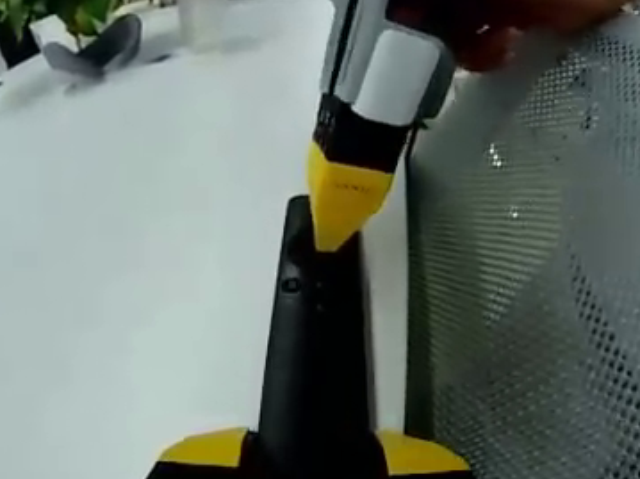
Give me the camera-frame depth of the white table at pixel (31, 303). Around 16.7 centimeters.
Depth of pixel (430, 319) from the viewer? Depth: 17.0 centimeters.
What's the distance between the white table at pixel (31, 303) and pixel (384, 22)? Roughly 22.0 centimeters in a straight line.
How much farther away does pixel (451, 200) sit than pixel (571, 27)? The gap is 8.1 centimeters.
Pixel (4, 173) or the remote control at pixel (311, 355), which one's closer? Looks like the remote control at pixel (311, 355).
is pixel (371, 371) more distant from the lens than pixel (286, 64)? no
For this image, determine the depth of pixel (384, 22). The camera is 9.0 centimeters from pixel (384, 22).
